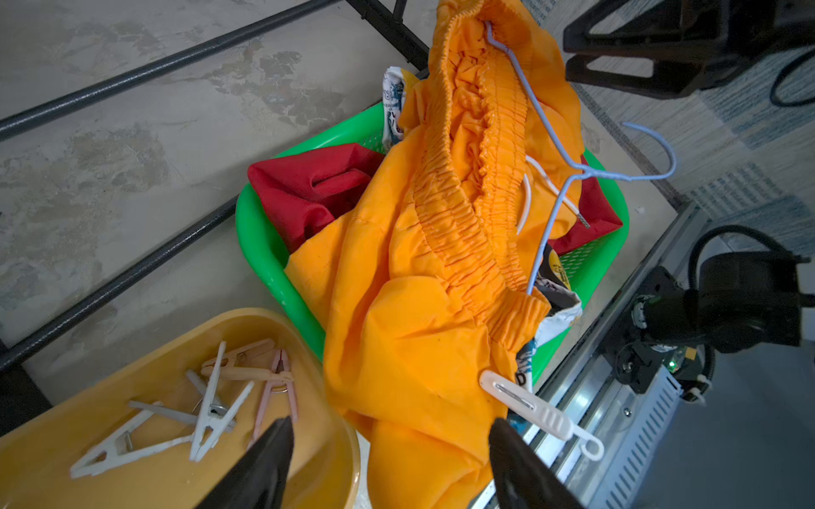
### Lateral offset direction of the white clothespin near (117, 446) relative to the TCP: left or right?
left

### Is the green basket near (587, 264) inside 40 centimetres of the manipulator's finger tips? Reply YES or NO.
YES

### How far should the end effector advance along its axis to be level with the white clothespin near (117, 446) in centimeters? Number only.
6.4

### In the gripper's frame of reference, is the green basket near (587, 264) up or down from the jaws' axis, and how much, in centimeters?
down 5.4

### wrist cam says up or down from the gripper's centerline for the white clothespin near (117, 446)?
down

